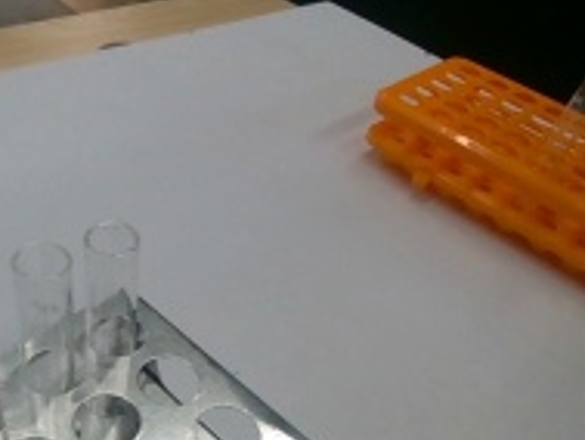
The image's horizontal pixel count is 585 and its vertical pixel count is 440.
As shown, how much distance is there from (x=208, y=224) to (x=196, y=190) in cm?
3.3

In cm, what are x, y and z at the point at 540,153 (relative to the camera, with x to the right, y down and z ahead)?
(15.1, -4.1, 43.4)

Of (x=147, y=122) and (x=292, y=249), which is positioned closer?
(x=292, y=249)

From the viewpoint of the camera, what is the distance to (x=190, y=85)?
0.497m

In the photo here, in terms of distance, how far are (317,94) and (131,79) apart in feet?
0.474

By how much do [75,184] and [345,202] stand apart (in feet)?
0.536

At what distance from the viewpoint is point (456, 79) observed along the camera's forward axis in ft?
1.643

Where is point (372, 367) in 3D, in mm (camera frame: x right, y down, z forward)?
(37, 69, 318)

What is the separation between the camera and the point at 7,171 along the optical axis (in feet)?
1.197

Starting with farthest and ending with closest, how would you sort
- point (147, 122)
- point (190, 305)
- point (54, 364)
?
point (147, 122), point (190, 305), point (54, 364)

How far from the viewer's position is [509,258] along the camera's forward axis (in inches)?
16.44

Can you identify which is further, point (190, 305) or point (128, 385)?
point (190, 305)

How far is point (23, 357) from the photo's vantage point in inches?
7.21

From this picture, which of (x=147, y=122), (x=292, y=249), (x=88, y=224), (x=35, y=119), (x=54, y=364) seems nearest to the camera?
(x=54, y=364)

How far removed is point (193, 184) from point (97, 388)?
0.744 ft

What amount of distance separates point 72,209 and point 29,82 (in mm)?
143

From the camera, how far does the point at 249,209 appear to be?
393 mm

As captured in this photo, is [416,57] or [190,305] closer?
[190,305]

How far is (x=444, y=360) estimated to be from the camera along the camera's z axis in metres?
0.334

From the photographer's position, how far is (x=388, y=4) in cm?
136.6

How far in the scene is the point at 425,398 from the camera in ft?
1.022

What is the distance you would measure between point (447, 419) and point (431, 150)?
20.7 cm

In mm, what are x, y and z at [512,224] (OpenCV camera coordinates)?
(131, 3, 420)
